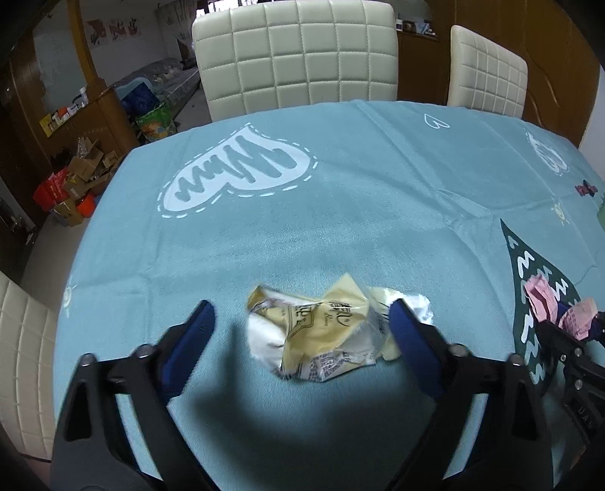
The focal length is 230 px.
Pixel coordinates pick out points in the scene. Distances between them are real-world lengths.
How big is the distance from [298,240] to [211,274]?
0.217ft

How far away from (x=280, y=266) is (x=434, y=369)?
113mm

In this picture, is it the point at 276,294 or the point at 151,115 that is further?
the point at 151,115

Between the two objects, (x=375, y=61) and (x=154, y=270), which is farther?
(x=375, y=61)

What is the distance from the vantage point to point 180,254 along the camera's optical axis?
0.166 metres

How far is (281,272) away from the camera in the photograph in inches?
5.94

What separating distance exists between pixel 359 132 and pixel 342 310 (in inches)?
8.92

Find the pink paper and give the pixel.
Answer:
[545,298]

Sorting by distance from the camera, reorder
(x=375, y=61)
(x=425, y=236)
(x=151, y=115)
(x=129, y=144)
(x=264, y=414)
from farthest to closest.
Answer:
(x=151, y=115) > (x=129, y=144) > (x=375, y=61) > (x=425, y=236) > (x=264, y=414)

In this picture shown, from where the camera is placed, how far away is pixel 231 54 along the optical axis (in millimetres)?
304

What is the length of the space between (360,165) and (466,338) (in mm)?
173

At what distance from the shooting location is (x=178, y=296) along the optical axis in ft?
0.475

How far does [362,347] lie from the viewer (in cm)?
10.3

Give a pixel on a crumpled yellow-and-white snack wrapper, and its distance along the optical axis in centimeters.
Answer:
(321, 332), 10.3 centimeters

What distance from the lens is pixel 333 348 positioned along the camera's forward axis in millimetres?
104

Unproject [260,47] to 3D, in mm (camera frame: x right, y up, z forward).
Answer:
(-75, 354, 308)

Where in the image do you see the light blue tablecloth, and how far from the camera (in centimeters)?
(340,212), 17.7 centimeters

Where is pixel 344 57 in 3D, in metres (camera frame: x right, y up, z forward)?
(0.082, 0.355, 0.340)

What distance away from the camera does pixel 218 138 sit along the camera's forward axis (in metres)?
0.272

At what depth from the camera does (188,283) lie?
0.150 metres
